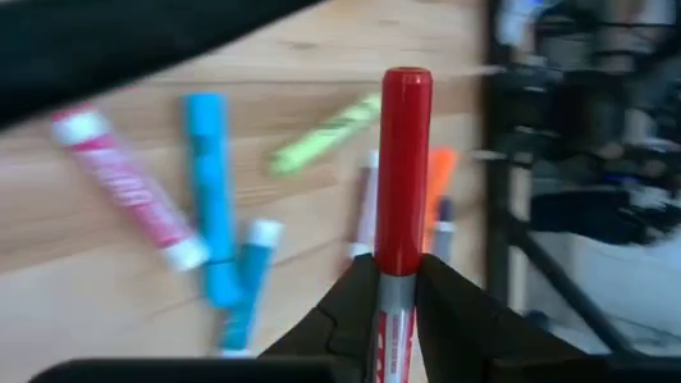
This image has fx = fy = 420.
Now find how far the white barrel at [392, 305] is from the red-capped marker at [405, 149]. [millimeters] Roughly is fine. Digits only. 37
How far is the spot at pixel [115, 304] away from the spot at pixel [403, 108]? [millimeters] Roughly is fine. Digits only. 192
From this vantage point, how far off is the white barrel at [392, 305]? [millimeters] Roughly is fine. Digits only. 96
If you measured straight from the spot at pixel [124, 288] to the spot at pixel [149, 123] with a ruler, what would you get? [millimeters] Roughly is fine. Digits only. 85
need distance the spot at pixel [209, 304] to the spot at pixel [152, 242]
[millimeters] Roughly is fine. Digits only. 52
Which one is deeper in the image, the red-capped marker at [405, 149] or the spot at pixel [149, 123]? spot at pixel [149, 123]
